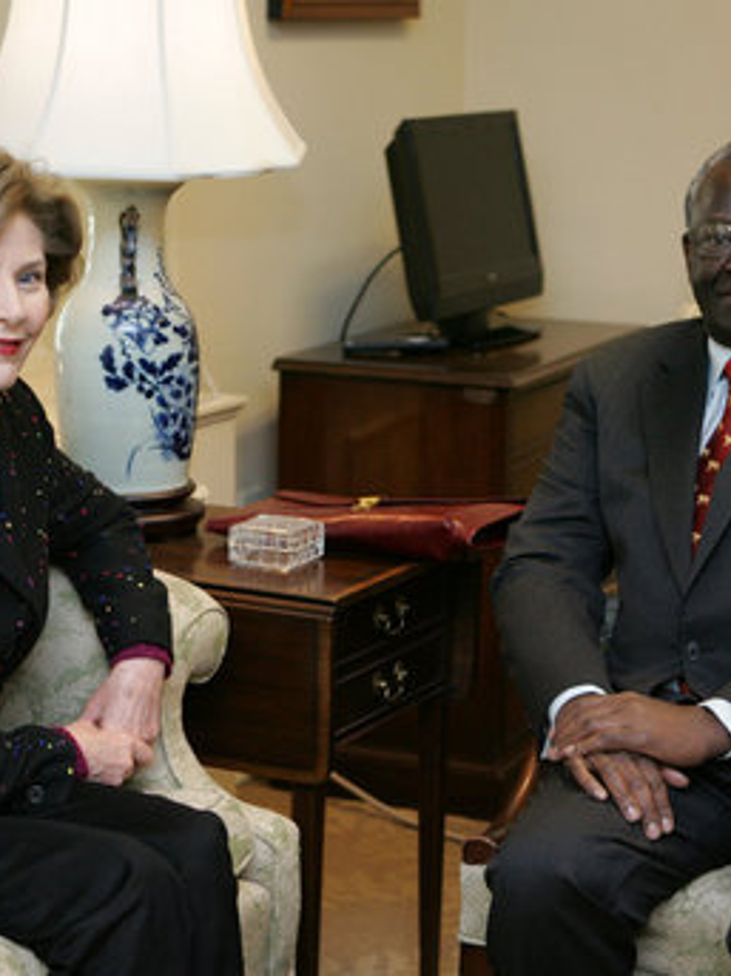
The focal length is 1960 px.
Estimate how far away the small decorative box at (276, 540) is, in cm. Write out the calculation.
Edge pixels: (226, 540), (325, 548)
Actual size ≈ 13.8 cm
Size in the image = √((325 − 226)² + (548 − 540)²) = 99 px
Depth = focal length × actual size ÷ size in the image = 1960 × 13.8 ÷ 99 = 273.2 cm
